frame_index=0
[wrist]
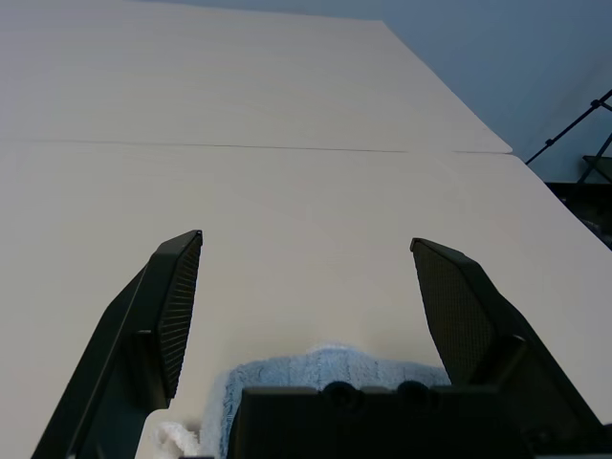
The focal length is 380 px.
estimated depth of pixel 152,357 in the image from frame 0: 3 inches.
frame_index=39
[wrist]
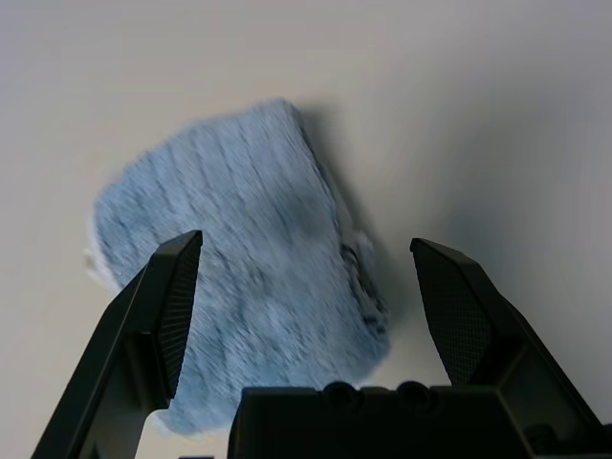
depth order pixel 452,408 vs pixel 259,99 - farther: Pixel 259,99.
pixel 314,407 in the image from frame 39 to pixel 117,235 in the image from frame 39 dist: 7 inches.
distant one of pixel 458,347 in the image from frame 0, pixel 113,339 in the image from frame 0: Pixel 458,347 in the image from frame 0.
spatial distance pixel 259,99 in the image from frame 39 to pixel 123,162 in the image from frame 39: 4 inches.
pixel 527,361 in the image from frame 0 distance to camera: 3 inches.
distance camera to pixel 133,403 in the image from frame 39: 3 inches.
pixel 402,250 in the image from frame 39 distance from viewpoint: 8 inches.
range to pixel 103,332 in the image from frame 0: 3 inches.
